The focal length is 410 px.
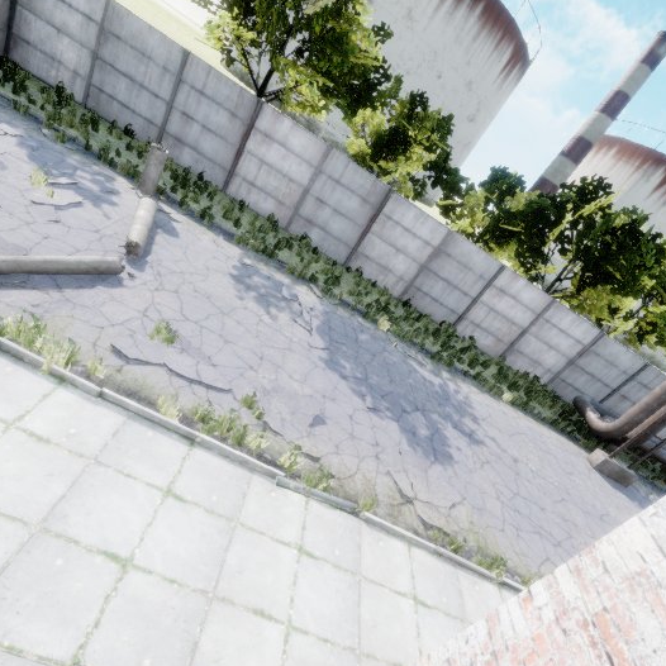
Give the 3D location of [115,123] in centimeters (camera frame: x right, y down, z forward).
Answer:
(-822, -789, 1592)

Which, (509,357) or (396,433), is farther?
(509,357)

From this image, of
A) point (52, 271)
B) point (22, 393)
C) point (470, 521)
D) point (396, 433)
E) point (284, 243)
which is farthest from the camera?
point (284, 243)

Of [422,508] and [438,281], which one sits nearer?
[422,508]

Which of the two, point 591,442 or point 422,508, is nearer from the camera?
point 422,508

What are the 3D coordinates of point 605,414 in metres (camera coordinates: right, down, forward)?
(12.25, 3.70, 17.87)

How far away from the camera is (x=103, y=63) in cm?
1526

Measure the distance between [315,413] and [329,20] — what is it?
1414cm

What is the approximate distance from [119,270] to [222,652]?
7.07 metres

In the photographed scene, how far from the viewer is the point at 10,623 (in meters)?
3.49

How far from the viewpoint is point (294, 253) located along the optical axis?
15635 millimetres

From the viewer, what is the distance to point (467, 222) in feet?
67.0

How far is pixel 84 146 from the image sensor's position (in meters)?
13.0

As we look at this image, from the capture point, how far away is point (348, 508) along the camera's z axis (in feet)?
21.7

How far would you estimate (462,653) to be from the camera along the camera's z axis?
238cm

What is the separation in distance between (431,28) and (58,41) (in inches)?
2655

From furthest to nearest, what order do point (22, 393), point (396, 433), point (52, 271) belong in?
point (396, 433), point (52, 271), point (22, 393)

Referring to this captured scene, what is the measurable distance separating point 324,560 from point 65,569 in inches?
126

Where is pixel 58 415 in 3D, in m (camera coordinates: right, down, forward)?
(-3.61, 1.11, 5.32)

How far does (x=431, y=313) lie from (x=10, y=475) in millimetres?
16472

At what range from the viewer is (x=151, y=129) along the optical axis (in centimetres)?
1612

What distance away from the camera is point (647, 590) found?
1.73 m

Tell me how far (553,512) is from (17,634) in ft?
37.2
